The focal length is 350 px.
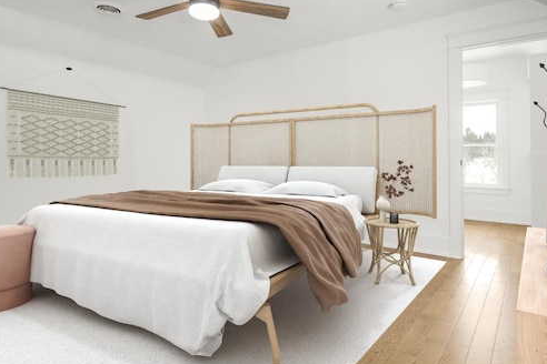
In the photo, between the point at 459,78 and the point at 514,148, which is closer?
the point at 459,78

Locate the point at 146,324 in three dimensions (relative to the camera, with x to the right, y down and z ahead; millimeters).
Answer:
(-694, 776, 1944)

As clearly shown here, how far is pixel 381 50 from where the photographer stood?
4.24 m

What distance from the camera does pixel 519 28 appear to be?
345 centimetres

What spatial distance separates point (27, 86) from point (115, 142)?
120cm

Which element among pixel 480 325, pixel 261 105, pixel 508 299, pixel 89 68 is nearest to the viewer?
pixel 480 325

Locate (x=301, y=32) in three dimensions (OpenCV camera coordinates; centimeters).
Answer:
(34, -182, 424)

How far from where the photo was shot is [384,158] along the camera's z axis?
384 cm

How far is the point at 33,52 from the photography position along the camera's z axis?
401 cm

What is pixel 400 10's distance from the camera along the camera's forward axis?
3648 mm

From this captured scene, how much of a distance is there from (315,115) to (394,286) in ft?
8.54

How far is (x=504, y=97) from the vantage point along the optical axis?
18.9 ft

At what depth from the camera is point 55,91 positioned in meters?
4.21

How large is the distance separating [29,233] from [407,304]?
2.72m

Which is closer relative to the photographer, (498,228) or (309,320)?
(309,320)

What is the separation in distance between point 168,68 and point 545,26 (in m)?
4.63

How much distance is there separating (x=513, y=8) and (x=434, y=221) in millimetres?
2309

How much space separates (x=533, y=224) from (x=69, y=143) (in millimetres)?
5771

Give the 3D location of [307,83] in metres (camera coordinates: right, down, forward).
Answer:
(0.47, -1.36, 4.84)

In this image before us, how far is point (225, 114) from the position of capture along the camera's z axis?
5.77 metres

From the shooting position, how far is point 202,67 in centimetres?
566

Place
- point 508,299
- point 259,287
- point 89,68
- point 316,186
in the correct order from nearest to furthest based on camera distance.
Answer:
1. point 259,287
2. point 508,299
3. point 316,186
4. point 89,68

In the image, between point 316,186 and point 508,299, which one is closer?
point 508,299
